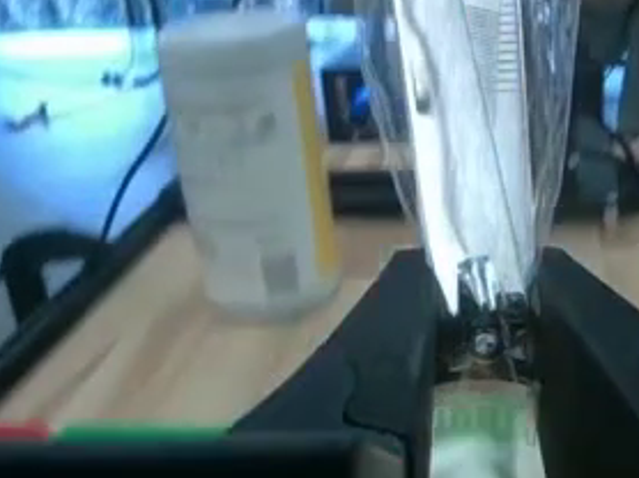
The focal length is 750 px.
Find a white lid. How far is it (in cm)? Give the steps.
Pixel: (240, 40)
Edge pixels: (159, 48), (307, 34)
Span in the image = √((307 − 159)² + (48 − 34)²) = 149 px
Physical span ≈ 9.9 cm
Distance = focal length × physical span ÷ span in the image = 750 × 9.9 ÷ 149 = 49.8 cm
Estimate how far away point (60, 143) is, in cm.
377.6
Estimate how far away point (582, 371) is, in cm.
7.5
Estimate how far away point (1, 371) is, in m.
0.50
